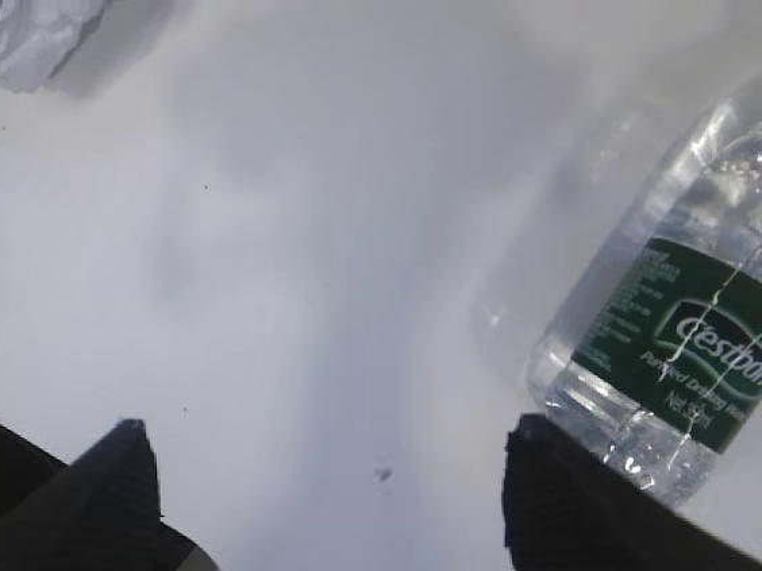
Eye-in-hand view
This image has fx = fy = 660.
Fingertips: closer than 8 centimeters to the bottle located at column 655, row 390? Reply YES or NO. NO
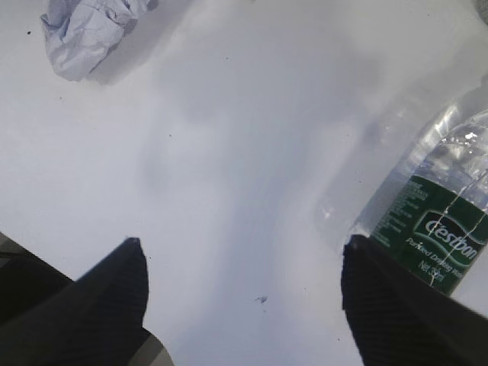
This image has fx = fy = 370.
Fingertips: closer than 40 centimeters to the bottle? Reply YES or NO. YES
